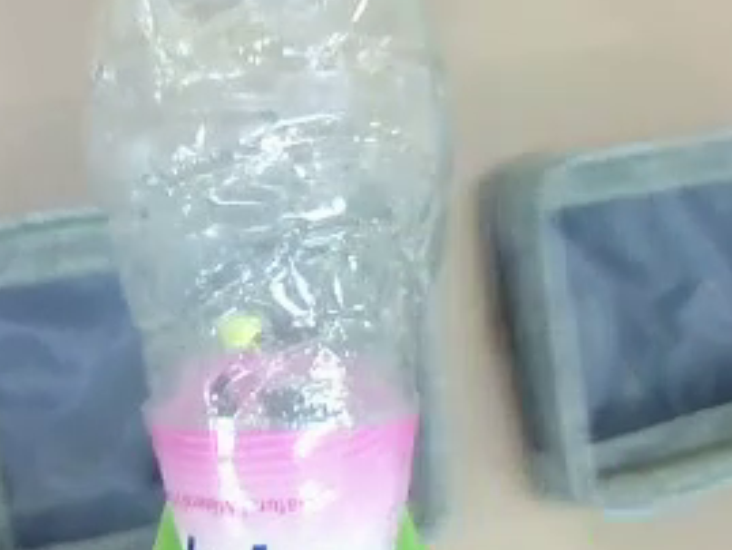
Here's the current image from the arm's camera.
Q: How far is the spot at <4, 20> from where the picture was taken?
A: About 55.3 centimeters.
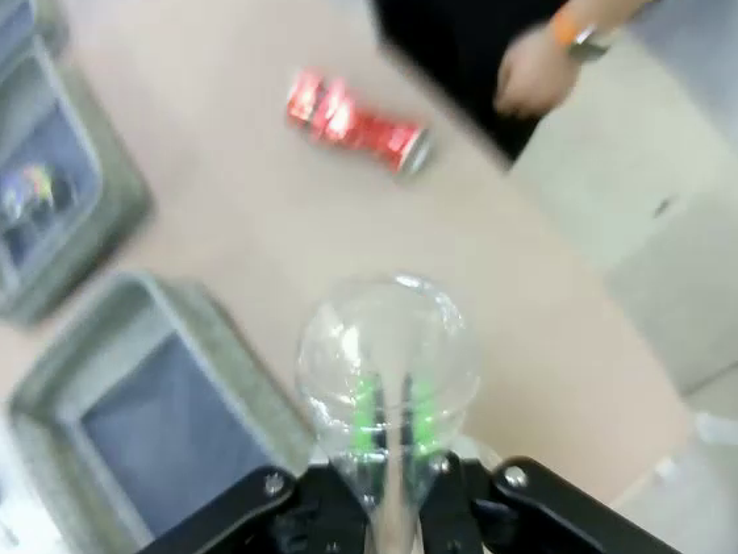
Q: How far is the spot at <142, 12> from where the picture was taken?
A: About 51.1 centimeters.
